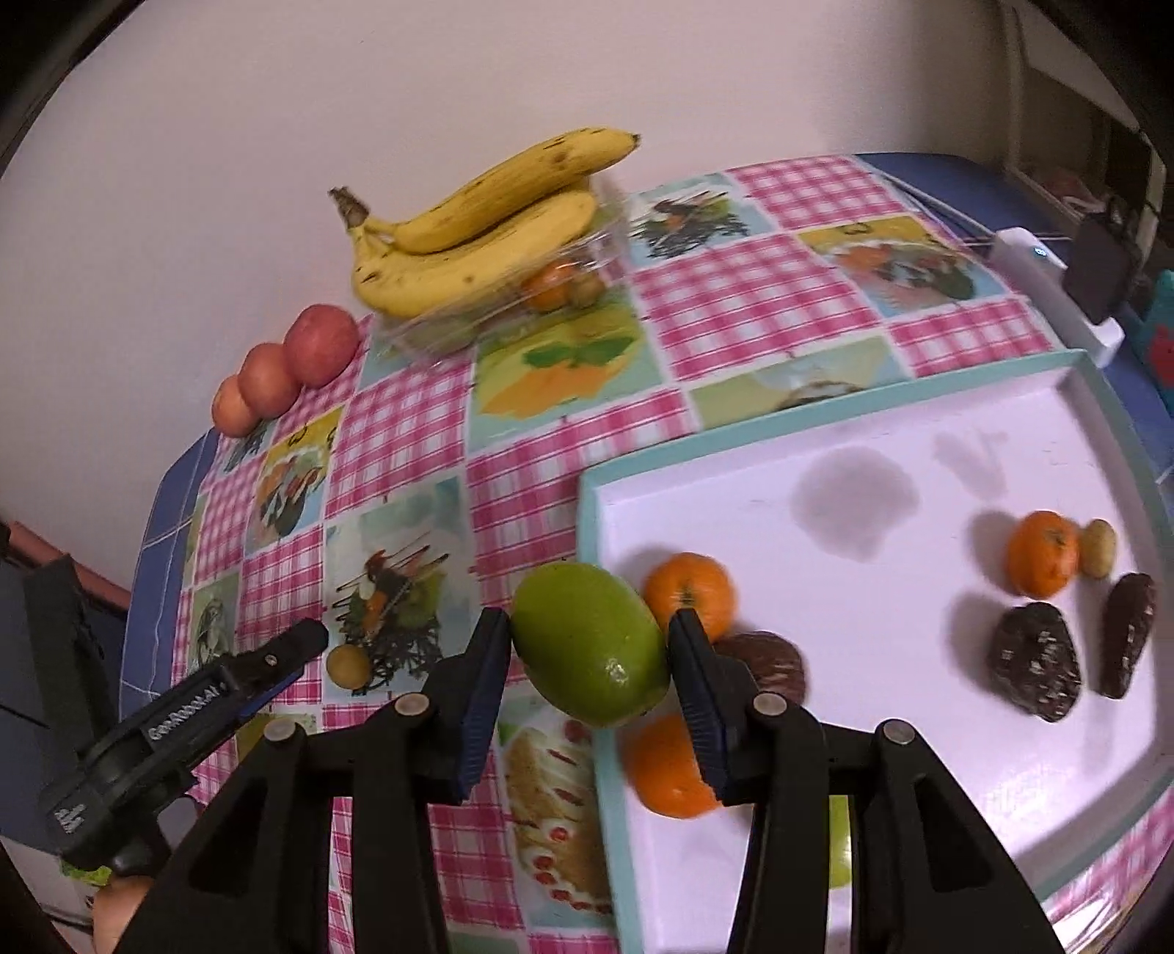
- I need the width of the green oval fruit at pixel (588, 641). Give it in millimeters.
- Around 37 mm.
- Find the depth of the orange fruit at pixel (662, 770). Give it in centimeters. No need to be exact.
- Around 12 cm.
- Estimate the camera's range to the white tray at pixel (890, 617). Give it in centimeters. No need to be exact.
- Around 14 cm.
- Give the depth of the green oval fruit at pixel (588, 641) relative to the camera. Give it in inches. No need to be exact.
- Around 4 in.
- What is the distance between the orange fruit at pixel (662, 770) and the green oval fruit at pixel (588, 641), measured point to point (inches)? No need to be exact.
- Around 2 in.
